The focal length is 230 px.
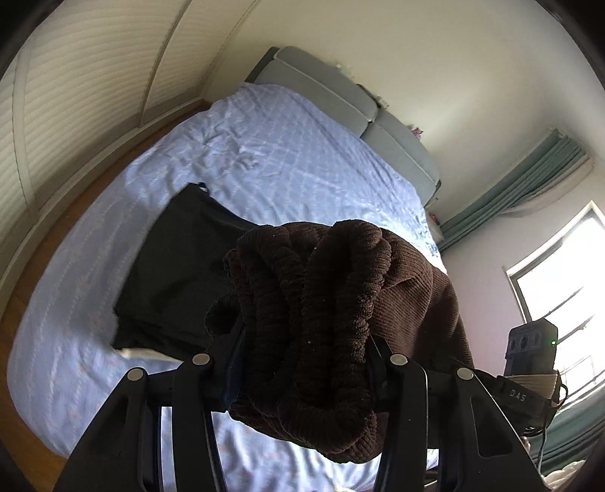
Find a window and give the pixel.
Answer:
(559, 280)

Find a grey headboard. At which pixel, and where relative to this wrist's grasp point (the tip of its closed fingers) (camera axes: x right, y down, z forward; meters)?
[340,91], offset (0.326, -1.306, 1.306)

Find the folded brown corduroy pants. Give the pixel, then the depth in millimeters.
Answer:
[321, 303], 93 millimeters

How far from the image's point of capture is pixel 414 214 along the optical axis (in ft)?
5.134

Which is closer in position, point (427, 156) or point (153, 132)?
point (153, 132)

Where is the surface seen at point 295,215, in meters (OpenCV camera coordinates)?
(-0.009, -0.122, 0.699)

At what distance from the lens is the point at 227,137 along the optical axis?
750mm

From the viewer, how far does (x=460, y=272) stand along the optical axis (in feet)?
6.781

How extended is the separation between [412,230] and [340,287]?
57.60 inches

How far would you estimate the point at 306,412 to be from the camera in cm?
7.4

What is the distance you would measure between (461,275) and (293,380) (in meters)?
2.650

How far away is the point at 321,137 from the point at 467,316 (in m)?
2.089

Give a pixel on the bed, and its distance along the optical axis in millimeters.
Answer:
(283, 159), 863 millimeters

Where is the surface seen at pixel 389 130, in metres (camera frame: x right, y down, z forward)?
(0.766, -1.050, 1.630)

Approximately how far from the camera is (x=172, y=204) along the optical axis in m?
0.368

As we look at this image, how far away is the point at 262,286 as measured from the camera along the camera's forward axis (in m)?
0.106

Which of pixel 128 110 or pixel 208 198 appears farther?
pixel 128 110

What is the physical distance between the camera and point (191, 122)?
2.346 ft

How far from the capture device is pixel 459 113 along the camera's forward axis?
5.106 feet

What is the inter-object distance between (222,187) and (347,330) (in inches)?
23.23

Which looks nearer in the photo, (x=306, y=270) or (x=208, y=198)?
(x=306, y=270)
